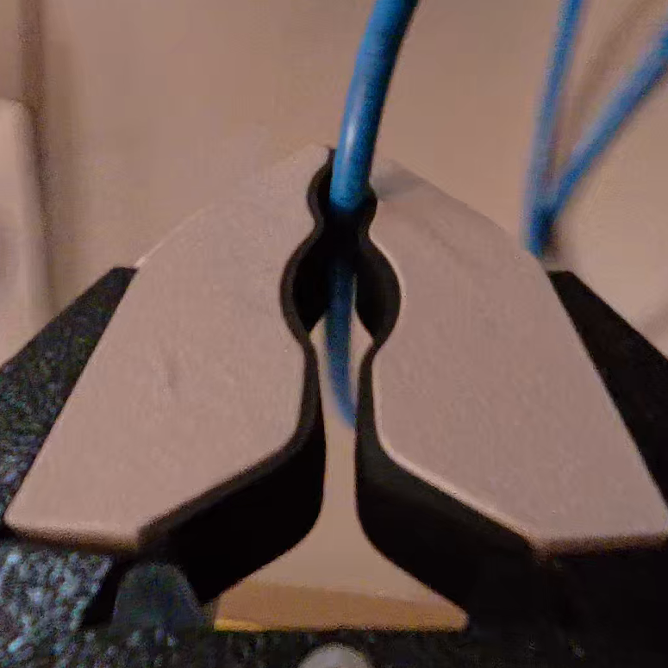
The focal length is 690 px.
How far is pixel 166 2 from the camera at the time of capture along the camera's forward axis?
0.403m

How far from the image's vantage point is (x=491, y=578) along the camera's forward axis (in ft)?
0.213

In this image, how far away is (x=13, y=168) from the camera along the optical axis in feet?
1.758

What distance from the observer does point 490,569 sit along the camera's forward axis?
0.229ft

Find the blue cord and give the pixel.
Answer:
[390, 9]

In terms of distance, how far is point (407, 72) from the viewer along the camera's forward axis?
287 millimetres

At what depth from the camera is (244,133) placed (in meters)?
0.360

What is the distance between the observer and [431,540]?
0.074m
